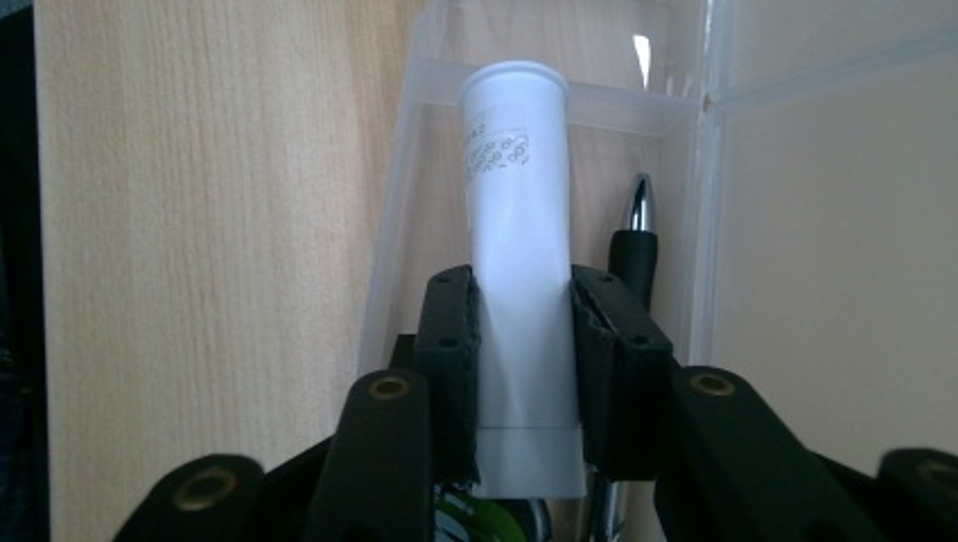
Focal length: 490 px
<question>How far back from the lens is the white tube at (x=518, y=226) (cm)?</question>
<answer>It's about 9.5 cm away.</answer>
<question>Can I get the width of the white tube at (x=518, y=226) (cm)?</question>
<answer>1.8 cm wide.</answer>
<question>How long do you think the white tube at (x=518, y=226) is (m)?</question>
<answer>Maybe 0.085 m.</answer>
